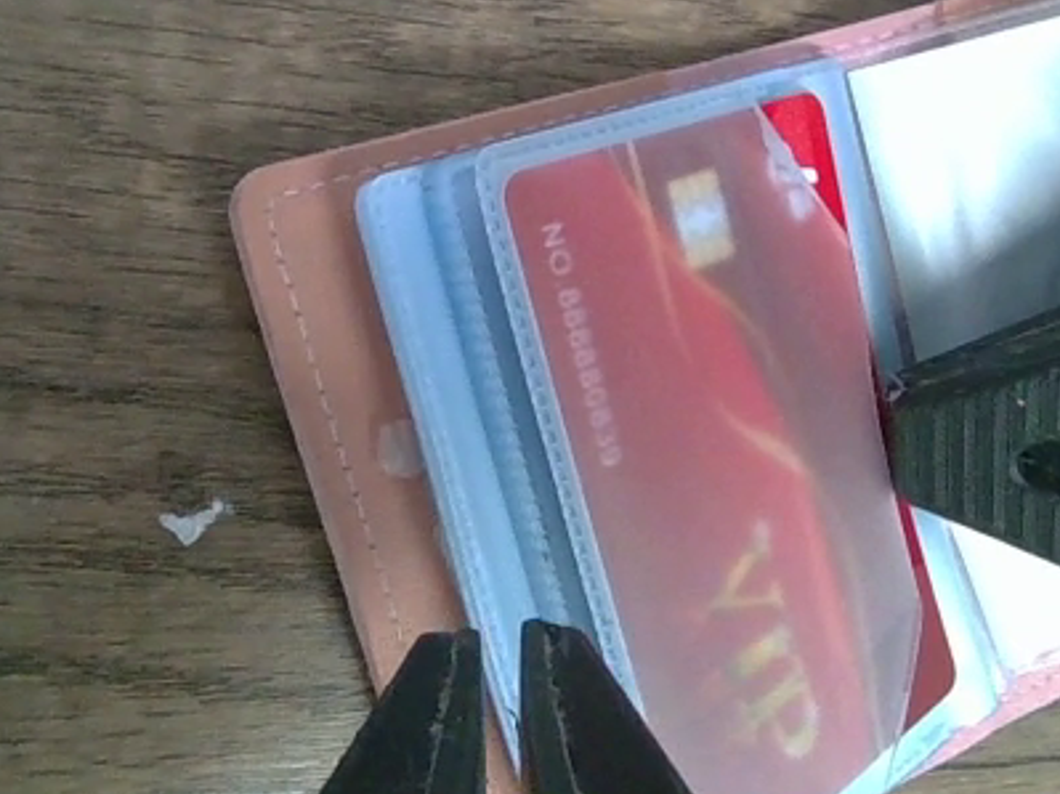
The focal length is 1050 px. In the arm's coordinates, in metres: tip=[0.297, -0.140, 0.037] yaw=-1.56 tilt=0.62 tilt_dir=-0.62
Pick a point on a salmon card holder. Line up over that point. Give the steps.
Salmon card holder: pixel (322, 322)
Going straight down, the gripper lands at: (419, 630)
Gap right in the image ≈ -0.012 m
Gap up in the image ≈ 0.034 m
Image right, in the arm's axes = (cos(yaw), sin(yaw)) = (cos(-1.56), sin(-1.56)) = (0.011, -1.000)
Image up, in the arm's axes = (-sin(yaw), cos(yaw)) = (1.000, 0.011)
Move = gap right × image right + gap up × image up = -0.012 × (0.011, -1.000) + 0.034 × (1.000, 0.011) = (0.034, 0.012) m
New position = tip + move = (0.297, -0.140) + (0.034, 0.012) = (0.331, -0.128) m
Length of the move = √(0.034² + 0.012²) = 0.036 m
Already lined up (within 0.02 m)? 0.036 ≥ 0.02, so no
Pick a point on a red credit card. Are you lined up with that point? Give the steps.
Red credit card: pixel (684, 261)
Going straight down, the gripper lands at: (419, 630)
Gap right in the image ≈ 0.028 m
Gap up in the image ≈ 0.042 m
Image right, in the arm's axes = (cos(yaw), sin(yaw)) = (cos(-1.56), sin(-1.56)) = (0.011, -1.000)
Image up, in the arm's axes = (-sin(yaw), cos(yaw)) = (1.000, 0.011)
Move = gap right × image right + gap up × image up = 0.028 × (0.011, -1.000) + 0.042 × (1.000, 0.011) = (0.042, -0.028) m
New position = tip + move = (0.297, -0.140) + (0.042, -0.028) = (0.339, -0.168) m
Length of the move = √(0.042² + (-0.028)²) = 0.050 m
Lined up (within 0.02 m)? 0.050 ≥ 0.02, so no
